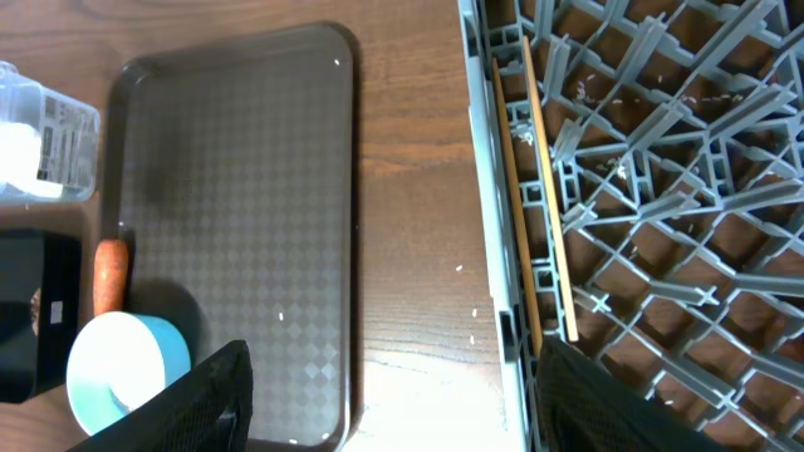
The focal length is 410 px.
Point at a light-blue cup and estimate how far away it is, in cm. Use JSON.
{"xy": [130, 353], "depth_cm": 41.5}
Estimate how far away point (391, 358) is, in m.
0.36
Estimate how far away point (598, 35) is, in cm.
31.7
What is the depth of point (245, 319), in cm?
39.9
